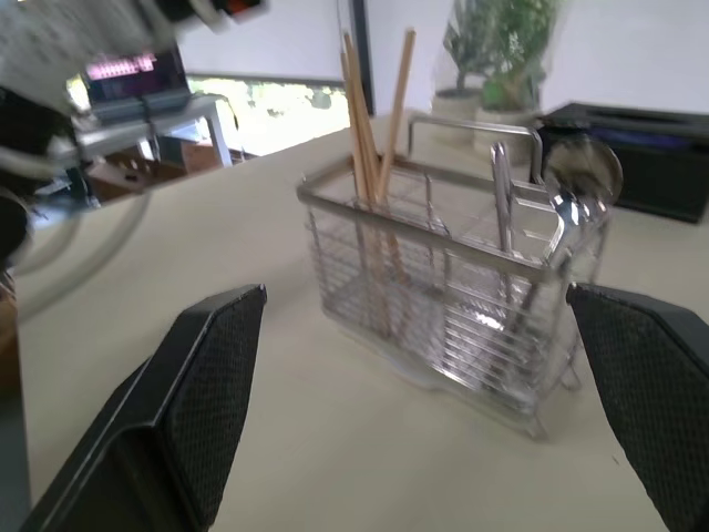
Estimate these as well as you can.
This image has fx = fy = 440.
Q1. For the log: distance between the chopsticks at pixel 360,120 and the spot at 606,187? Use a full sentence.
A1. The estimated distance from the spot at 606,187 to the chopsticks at pixel 360,120 is 0.186 m.

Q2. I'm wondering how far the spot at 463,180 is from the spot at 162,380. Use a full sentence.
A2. The real-world distance between the spot at 162,380 and the spot at 463,180 is approximately 0.277 m.

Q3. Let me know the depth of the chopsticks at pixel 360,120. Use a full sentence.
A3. The chopsticks at pixel 360,120 lies at roughly 0.352 m from the camera.

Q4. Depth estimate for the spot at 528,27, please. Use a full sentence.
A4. In this image, the depth of the spot at 528,27 is roughly 0.607 m.

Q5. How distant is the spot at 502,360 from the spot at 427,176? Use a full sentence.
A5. The 3D distance between the spot at 427,176 and the spot at 502,360 comes to 0.139 m.

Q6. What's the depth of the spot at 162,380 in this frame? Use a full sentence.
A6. The depth of the spot at 162,380 is 0.063 m.

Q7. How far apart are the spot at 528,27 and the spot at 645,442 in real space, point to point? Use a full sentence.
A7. The distance of the spot at 528,27 from the spot at 645,442 is about 0.675 m.

